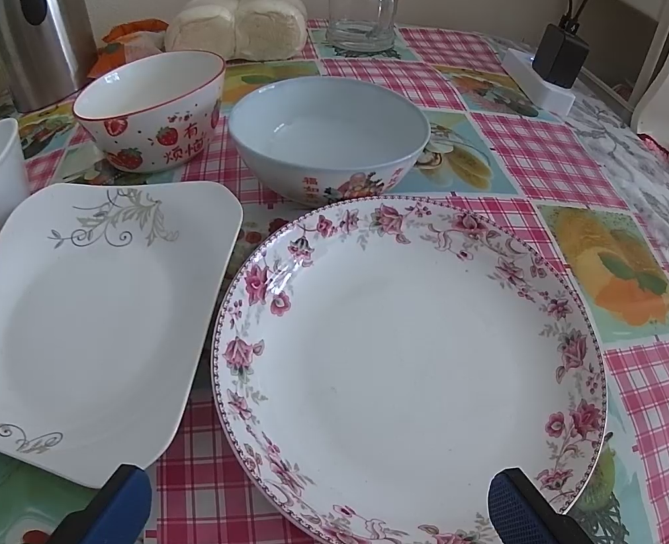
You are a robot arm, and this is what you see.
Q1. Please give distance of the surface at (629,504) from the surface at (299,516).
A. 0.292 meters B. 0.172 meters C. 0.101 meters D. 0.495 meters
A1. B

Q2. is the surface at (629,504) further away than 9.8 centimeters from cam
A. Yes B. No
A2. A

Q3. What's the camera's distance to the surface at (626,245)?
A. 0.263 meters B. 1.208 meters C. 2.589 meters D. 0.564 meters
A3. A

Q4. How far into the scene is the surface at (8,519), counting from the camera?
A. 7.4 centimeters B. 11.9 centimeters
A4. B

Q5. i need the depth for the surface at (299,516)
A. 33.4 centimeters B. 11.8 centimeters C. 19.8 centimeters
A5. B

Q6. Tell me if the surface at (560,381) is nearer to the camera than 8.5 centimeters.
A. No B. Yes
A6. A

